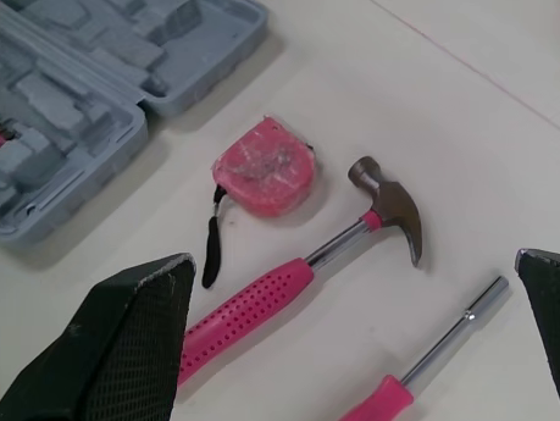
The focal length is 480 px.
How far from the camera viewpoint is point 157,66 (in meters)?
0.362

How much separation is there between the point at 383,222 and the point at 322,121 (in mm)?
94

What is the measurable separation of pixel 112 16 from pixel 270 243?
22.7 cm

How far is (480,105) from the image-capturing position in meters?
0.340

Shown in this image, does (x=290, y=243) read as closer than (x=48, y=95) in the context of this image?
Yes

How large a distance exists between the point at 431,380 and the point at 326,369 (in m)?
0.056

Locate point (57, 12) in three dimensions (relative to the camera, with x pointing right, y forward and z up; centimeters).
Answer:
(-17.3, 39.2, 15.4)

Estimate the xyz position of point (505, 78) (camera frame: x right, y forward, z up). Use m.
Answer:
(0.171, 0.353, 0.100)

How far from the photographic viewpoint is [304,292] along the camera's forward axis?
0.901 feet

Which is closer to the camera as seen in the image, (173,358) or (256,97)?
(173,358)

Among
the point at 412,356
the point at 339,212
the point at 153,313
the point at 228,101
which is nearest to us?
the point at 153,313

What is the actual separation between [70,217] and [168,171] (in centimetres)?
6.6

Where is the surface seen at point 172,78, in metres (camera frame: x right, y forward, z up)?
(-0.076, 0.356, 0.095)

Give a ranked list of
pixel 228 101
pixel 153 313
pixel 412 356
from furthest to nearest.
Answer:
pixel 228 101 > pixel 412 356 > pixel 153 313

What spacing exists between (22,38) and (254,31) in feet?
0.562

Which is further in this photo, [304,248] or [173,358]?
[304,248]

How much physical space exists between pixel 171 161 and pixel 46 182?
0.253ft

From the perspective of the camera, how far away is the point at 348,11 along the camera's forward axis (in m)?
0.396

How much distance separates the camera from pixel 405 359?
0.821 ft

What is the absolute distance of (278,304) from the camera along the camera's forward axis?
26.3 cm

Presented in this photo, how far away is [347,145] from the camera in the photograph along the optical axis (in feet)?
1.068

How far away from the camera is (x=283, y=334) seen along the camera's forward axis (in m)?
0.262

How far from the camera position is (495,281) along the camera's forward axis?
0.267 m
